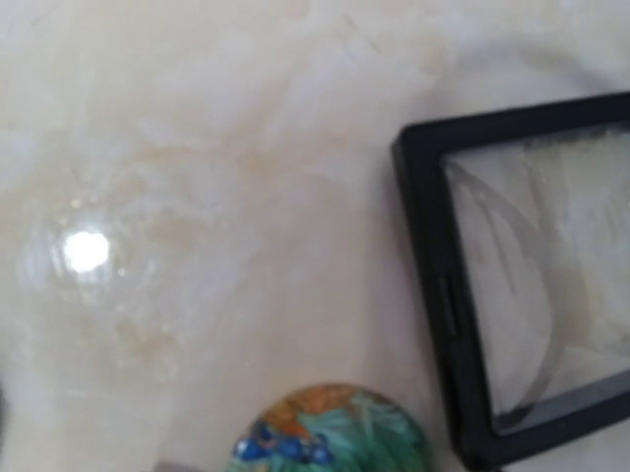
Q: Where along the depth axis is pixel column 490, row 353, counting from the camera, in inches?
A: Approximately 4.1 in.
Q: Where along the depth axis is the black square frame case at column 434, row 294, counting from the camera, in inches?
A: Approximately 3.8 in.
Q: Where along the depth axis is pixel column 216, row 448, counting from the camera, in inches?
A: Approximately 3.9 in.
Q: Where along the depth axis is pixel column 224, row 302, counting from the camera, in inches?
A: Approximately 3.9 in.
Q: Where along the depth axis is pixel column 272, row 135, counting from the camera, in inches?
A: Approximately 4.0 in.
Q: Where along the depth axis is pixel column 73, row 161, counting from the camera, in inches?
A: Approximately 3.9 in.
